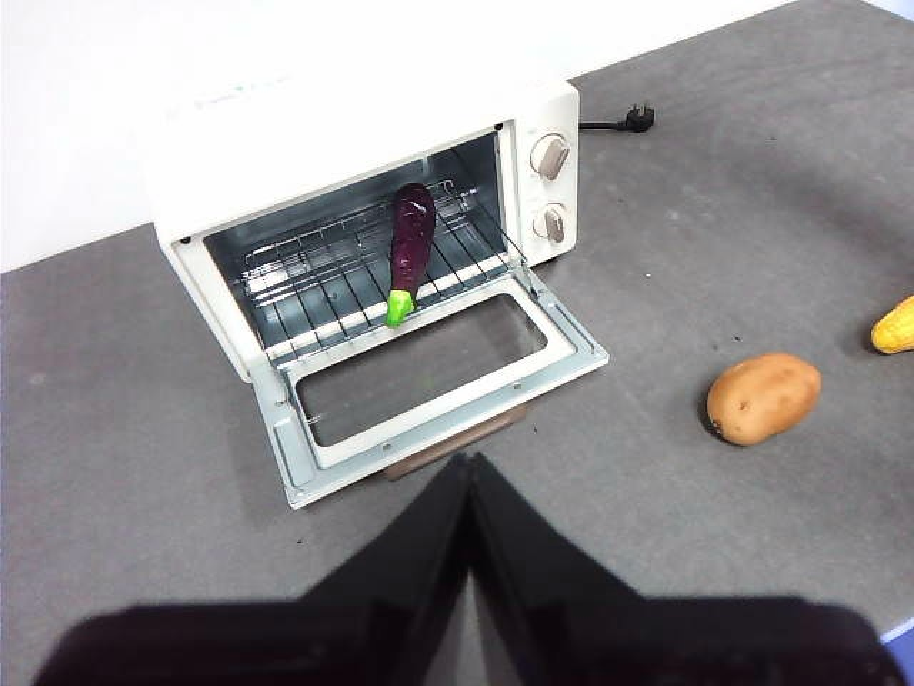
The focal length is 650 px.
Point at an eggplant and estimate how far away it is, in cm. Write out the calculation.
Location: (410, 247)
Endpoints: (390, 255), (429, 256)
Span in the image = √((429 − 390)² + (256 − 255)²) = 39 px
True span ≈ 3.5 cm
Distance = focal length × true span ÷ span in the image = 650 × 3.5 ÷ 39 = 58.3 cm
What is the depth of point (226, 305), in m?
0.538
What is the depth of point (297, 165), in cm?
52.2
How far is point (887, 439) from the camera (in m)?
0.528
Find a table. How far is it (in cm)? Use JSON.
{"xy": [116, 402], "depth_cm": 65.6}
